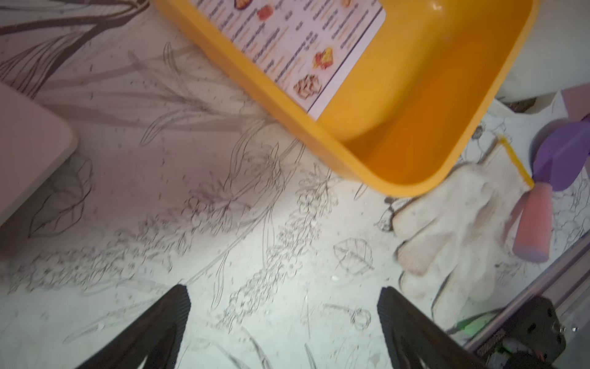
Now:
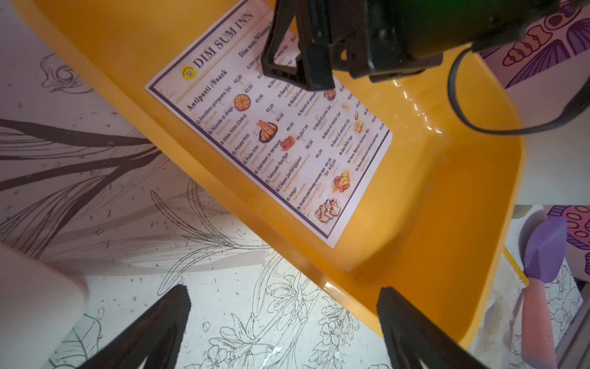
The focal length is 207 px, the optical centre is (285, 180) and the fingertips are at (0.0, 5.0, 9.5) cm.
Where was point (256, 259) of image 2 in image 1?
[233, 127]
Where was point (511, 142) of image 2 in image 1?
[521, 9]
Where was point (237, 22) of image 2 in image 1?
out of view
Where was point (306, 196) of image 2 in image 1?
[285, 69]
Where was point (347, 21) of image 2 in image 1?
out of view
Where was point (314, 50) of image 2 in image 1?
out of view
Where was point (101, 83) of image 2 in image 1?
out of view
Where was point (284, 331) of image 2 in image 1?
[261, 195]
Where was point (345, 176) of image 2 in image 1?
[328, 53]
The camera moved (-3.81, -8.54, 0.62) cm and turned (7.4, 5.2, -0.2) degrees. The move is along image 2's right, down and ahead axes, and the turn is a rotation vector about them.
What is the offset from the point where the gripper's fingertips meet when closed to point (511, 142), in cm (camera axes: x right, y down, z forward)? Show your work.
Same point in image 1: (521, 9)
Lens distortion: small
With the camera's turn undone = (521, 9) rotated by (-7.4, -5.2, 0.2) degrees = (465, 62)
Shift in y = 62 - 142 = -80 px
Pixels from centre = 62 - 180 = -118 px
Depth = (focal length · move down - pixels from centre · move ahead) / shift = (207 · (-8.54) - (-118) · 0.62) / (-80) = (-1767.78 - (-73.16)) / (-80) = -1694.62 / (-80) = 21.2 cm
Right of the camera ≈ 23.3 cm
Down from the camera ≈ -3.7 cm
Offset = (right, down, depth) - fingertips = (23.3, -3.7, 21.2) - (0.0, 5.0, 9.5) = (23.3, -8.7, 11.7) cm
Is that point where the fingertips would close? no
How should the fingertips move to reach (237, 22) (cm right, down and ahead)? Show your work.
Same point in image 1: out of view, so can't triangulate
Depth by eye ≈ 19.6 cm
Right of the camera ≈ -4.5 cm
Down from the camera ≈ -14.0 cm
Offset = (right, down, depth) - fingertips = (-4.5, -14.0, 19.6) - (0.0, 5.0, 9.5) = (-4.5, -19.0, 10.1) cm
Is that point where the fingertips would close? no
